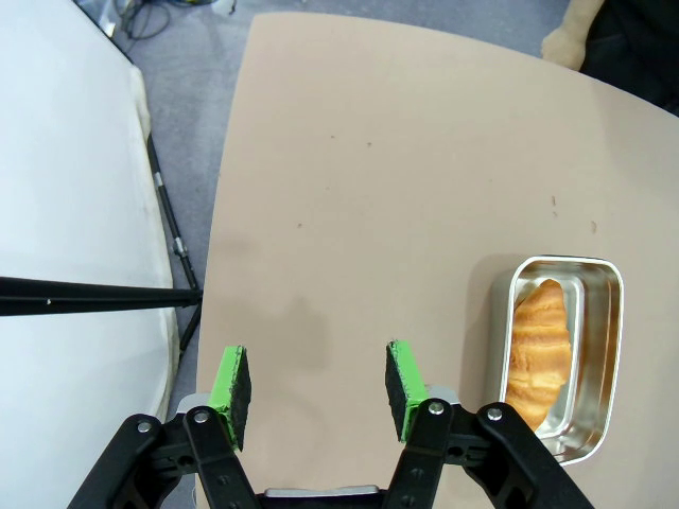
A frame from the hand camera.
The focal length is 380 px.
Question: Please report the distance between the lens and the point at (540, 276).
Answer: The distance between the lens and the point at (540, 276) is 0.329 meters.

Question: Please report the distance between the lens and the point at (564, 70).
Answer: The distance between the lens and the point at (564, 70) is 0.344 meters.

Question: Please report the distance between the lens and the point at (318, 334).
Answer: The distance between the lens and the point at (318, 334) is 0.322 meters.

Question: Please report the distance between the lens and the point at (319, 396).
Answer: The distance between the lens and the point at (319, 396) is 0.318 meters.

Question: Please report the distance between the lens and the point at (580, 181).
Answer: The distance between the lens and the point at (580, 181) is 0.336 meters.

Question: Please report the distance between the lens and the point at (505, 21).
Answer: The distance between the lens and the point at (505, 21) is 1.291 meters.

